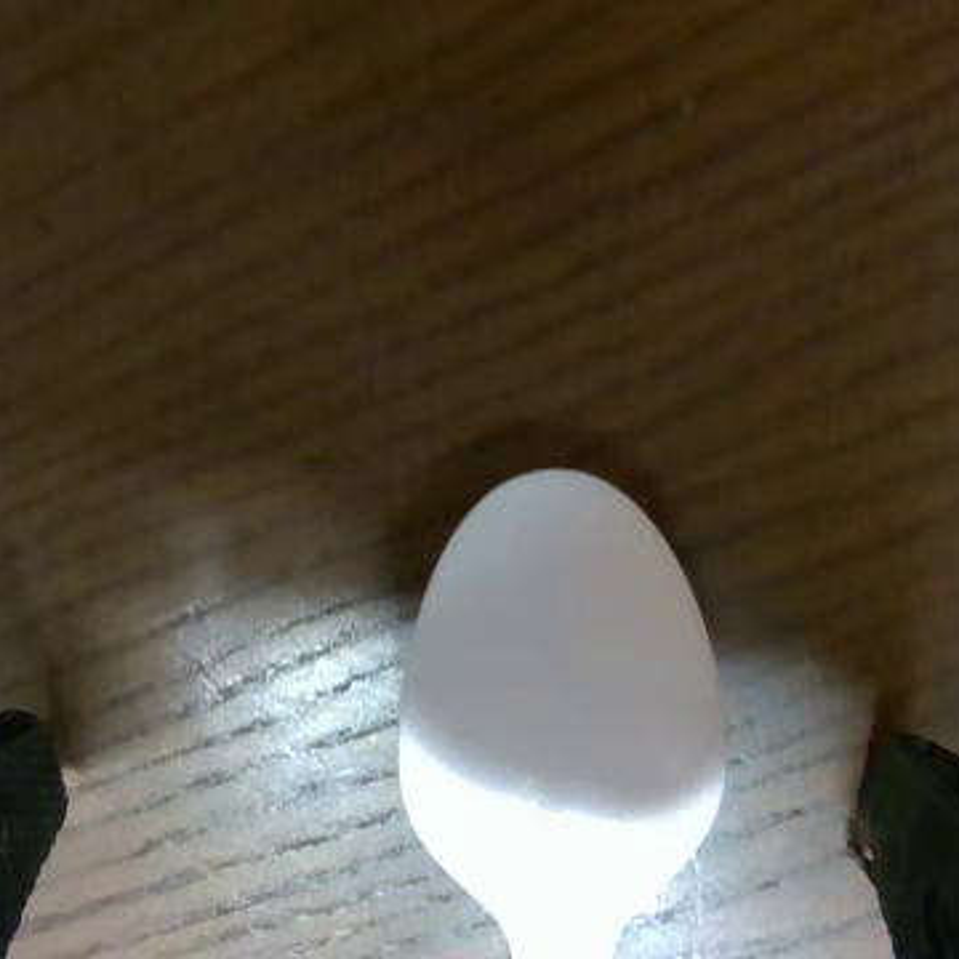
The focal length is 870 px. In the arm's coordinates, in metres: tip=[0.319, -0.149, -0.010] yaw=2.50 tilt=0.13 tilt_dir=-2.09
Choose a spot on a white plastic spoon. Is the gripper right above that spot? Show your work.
White plastic spoon: pixel (558, 667)
Spot straight below the gripper: (453, 793)
Gap right in the image ≈ 0.010 m
Gap up in the image ≈ 0.017 m
Image right, in the arm's axes = (cos(yaw), sin(yaw)) = (cos(2.50), sin(2.50)) = (-0.801, 0.598)
Image up, in the arm's axes = (-sin(yaw), cos(yaw)) = (-0.598, -0.801)
Move = gap right × image right + gap up × image up = 0.010 × (-0.801, 0.598) + 0.017 × (-0.598, -0.801) = (-0.018, -0.008) m
Goal = tip + move = (0.319, -0.149) + (-0.018, -0.008) = (0.301, -0.157) m
Length of the move = √((-0.018)² + (-0.008)²) = 0.01970 m
Lined up (within 0.02 m)? 0.01970 < 0.02, so yes
